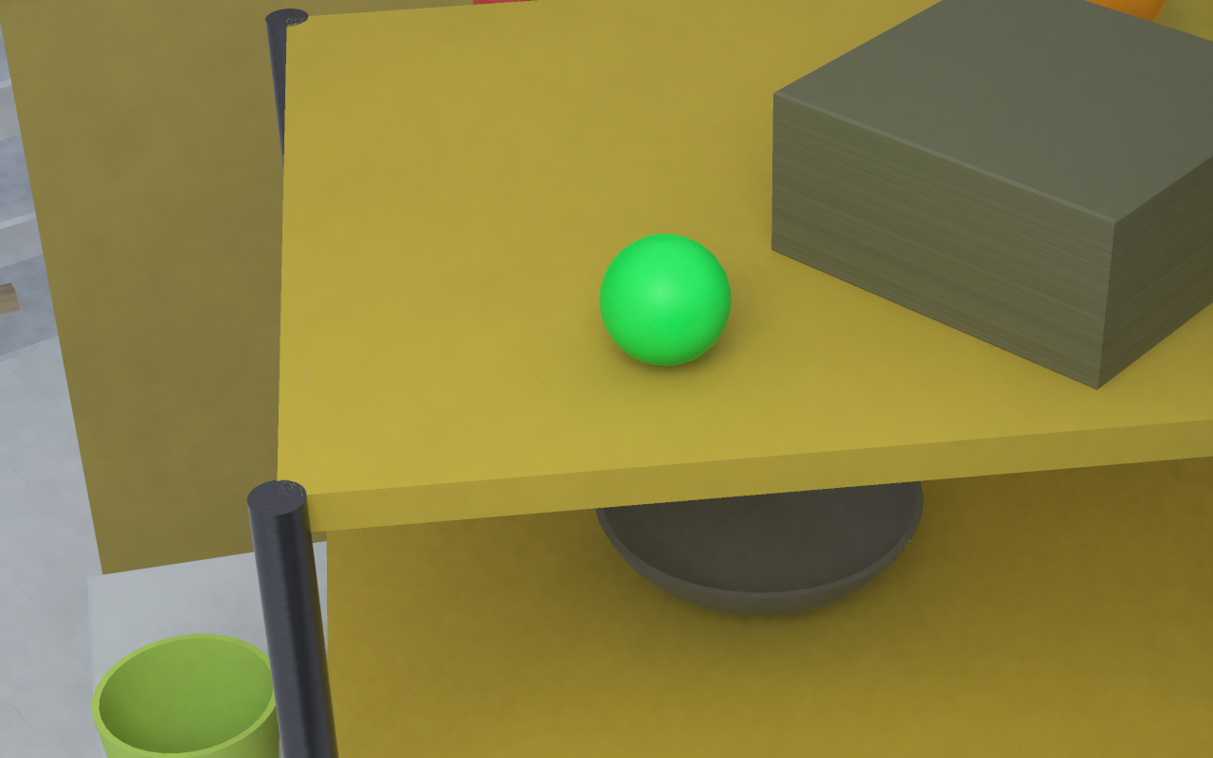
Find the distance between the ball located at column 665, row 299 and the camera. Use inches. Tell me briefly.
27.7 in, roughly.
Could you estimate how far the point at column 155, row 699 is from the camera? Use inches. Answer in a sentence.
That's 39.6 in.
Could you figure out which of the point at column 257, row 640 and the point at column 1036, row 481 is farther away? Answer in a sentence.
The point at column 257, row 640 sits farther back.
